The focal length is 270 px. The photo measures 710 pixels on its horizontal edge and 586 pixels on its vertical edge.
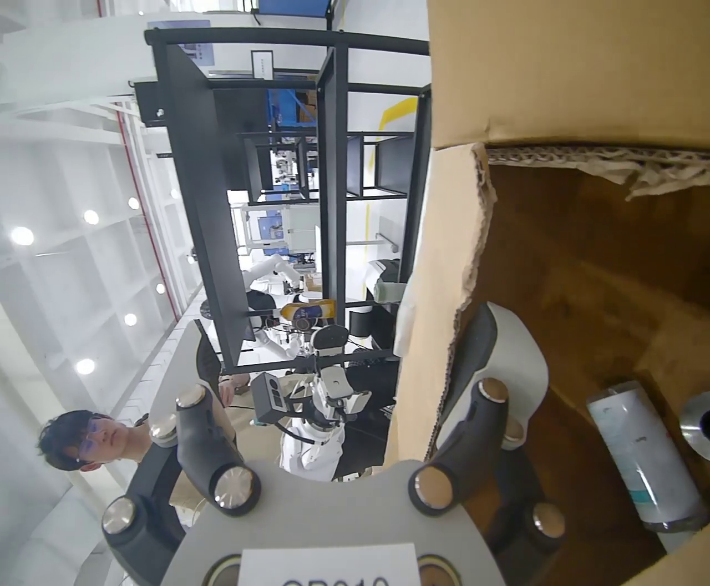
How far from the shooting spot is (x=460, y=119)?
0.421ft

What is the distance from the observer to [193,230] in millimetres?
607

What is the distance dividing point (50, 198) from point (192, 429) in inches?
190.59

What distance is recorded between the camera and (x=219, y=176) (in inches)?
30.17

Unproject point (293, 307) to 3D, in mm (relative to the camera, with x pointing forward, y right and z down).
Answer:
(897, -174, 56)

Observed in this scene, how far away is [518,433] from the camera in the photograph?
7.7cm

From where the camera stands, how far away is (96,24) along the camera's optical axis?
236.2 centimetres

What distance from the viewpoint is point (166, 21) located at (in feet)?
8.260

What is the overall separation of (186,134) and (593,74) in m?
0.690

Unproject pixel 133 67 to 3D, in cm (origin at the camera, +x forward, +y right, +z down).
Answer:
(266.5, -230.0, -244.6)

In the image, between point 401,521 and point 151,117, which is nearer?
point 401,521

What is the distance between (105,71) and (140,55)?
1.416 feet

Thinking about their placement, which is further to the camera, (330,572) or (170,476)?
(170,476)

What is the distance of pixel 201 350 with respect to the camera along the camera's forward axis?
0.099 meters

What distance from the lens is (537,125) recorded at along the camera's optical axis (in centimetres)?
9.0

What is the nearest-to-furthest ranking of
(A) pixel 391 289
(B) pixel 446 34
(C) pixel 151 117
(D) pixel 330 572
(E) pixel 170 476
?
(D) pixel 330 572, (E) pixel 170 476, (B) pixel 446 34, (A) pixel 391 289, (C) pixel 151 117

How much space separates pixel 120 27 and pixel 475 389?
4.362 metres

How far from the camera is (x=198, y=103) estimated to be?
61.8 cm

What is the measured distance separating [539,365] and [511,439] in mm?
23

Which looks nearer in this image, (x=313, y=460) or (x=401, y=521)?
(x=401, y=521)

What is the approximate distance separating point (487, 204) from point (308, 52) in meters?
3.951

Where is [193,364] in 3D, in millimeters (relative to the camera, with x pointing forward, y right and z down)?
(91, -52, 25)

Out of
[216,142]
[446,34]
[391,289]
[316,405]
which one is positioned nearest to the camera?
[446,34]
